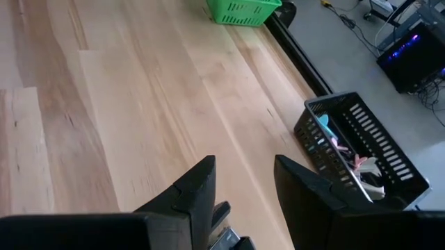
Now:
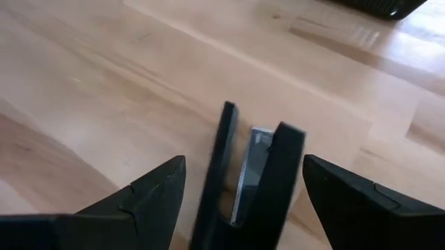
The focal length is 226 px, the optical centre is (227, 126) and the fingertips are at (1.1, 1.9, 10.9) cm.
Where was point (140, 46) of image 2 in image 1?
[194, 116]
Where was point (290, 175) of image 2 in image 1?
out of view
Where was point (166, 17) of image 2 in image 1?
[222, 111]
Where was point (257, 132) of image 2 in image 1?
[230, 232]
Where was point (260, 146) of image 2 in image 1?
[227, 243]
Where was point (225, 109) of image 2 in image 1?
[221, 207]
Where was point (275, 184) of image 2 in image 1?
out of view
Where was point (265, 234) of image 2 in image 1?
out of view
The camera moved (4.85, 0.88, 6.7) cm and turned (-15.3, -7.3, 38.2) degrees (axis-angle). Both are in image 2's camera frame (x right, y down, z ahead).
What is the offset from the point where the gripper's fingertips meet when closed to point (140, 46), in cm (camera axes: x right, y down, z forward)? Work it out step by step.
Match in image 1: (194, 116)
Lens distortion: small
Corrected for the turn = (194, 116) rotated by (15.3, 7.3, -38.2) degrees = (202, 73)
Shift in x = 202 - 140 = 62 px
Pixels from centre = 202 - 227 = -25 px
Depth = (focal length * move right - pixels from centre * move ahead) / shift = (226 * 4.85 - (-25) * 6.7) / 62 = (1096.1 - (-167.5)) / 62 = 1263.6 / 62 = 20.4 cm
Right of the camera = (x - centre x) * depth / focal length = (140 - 227) * 20.4 / 226 = -7.9 cm
Down from the camera = (y - centre y) * depth / focal length = (46 - 126) * 20.4 / 226 = -7.2 cm
Offset = (right, down, depth) - fingertips = (-7.9, -7.2, 20.4) - (1.1, 1.9, 10.9) = (-9.0, -9.1, 9.5) cm
If I closed now, would that point be between the fingertips? no
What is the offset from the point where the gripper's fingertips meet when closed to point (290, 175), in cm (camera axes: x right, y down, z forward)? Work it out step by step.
Match in image 1: out of view, so can't triangulate
Depth ~ 12.5 cm
Right of the camera = (x - centre x) * depth / focal length = (290 - 227) * 12.5 / 226 = 3.5 cm
Down from the camera = (y - centre y) * depth / focal length = (175 - 126) * 12.5 / 226 = 2.7 cm
Offset = (right, down, depth) - fingertips = (3.5, 2.7, 12.5) - (1.1, 1.9, 10.9) = (2.4, 0.8, 1.6) cm
If I closed now, would that point be between the fingertips? maybe
